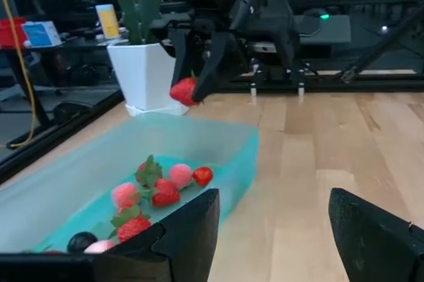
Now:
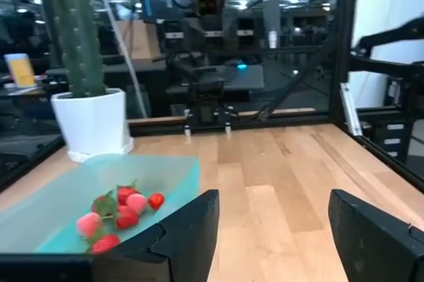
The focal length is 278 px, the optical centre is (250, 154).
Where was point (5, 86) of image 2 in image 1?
[96, 37]
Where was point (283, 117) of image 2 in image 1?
[372, 80]
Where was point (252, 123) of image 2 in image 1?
[332, 85]
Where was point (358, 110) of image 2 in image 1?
out of view
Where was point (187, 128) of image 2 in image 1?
[253, 87]
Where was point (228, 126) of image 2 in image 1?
[301, 87]
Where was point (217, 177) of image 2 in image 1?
[281, 152]
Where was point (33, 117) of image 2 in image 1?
hidden
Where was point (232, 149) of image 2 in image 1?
[304, 117]
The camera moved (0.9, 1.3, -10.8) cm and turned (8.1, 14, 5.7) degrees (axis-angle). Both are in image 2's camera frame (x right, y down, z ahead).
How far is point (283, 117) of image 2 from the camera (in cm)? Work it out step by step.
In image 1: (372, 80)
Lens distortion: small
Corrected for the turn = (372, 80) rotated by (-8.1, -14, -5.7) degrees = (290, 117)
Disparity in x = 290 - 283 = 7 px, too small to triangulate
Estimated depth: about 80.6 cm
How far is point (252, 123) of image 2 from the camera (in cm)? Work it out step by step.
In image 1: (332, 85)
Lens distortion: small
Corrected for the turn = (332, 85) rotated by (-8.1, -14, -5.7) degrees = (256, 123)
Disparity in x = 256 - 252 = 4 px, too small to triangulate
Estimated depth: about 77.8 cm
